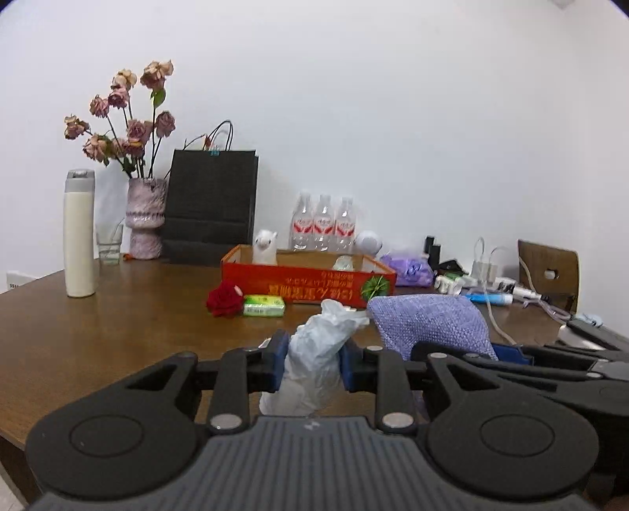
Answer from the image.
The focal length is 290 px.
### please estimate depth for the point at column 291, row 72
I'd say 79.0 centimeters.

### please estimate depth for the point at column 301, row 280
I'd say 51.2 centimeters.

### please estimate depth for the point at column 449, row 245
I'd say 93.9 centimeters.

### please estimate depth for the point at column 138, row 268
I'd say 64.8 centimeters.

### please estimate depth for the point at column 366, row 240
I'd say 84.3 centimeters.

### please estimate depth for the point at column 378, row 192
I'd say 88.5 centimeters.

